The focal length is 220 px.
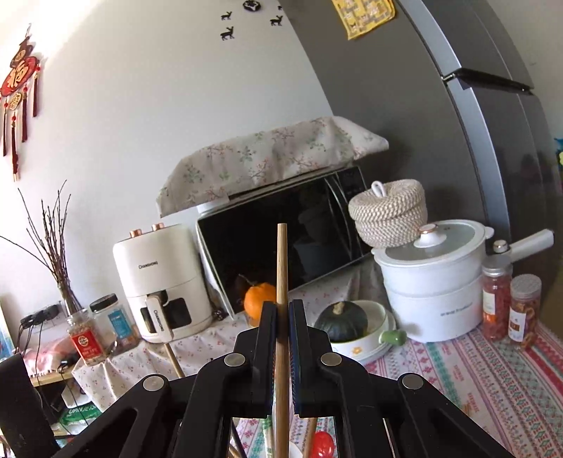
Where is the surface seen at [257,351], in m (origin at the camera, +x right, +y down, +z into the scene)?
(-0.009, 0.039, 0.083)

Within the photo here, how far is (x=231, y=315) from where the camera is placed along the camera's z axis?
621 mm

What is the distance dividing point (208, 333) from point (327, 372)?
0.64 metres

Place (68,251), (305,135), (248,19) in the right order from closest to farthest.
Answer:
(305,135), (68,251), (248,19)

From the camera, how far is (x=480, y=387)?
26.0 cm

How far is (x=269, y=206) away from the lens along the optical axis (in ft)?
2.04

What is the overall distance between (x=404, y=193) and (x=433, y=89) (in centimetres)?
35.2

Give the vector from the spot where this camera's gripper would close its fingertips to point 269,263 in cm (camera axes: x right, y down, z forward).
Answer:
(-3.4, 2.8, 50.2)

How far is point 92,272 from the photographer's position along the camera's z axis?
0.76 meters

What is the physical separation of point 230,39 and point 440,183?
3.361 ft

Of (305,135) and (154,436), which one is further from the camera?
(305,135)

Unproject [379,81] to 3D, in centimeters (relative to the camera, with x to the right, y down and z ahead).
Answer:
(31.0, -49.4, 68.1)

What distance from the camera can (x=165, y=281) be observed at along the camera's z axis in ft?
1.99

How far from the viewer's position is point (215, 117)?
35.20 inches

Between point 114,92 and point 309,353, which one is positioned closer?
point 309,353

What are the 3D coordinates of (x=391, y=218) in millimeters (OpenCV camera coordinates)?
(208, -34, 466)

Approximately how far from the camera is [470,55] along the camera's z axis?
426 millimetres

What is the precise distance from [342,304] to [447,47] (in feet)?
2.16

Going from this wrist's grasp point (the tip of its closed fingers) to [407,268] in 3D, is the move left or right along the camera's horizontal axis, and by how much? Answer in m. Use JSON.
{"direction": "right", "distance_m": 0.209}

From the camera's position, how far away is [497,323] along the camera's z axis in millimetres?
317

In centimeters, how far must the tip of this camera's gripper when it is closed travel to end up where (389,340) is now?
37.2

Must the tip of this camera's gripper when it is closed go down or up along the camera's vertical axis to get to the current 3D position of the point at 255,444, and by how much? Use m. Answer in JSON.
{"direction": "down", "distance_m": 0.302}

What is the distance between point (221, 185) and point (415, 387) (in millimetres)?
545

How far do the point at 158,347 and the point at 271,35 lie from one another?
51.11 inches

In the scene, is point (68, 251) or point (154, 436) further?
point (68, 251)

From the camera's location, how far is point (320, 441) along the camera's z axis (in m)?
0.18

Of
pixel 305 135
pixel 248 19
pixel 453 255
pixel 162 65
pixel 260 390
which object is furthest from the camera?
pixel 248 19
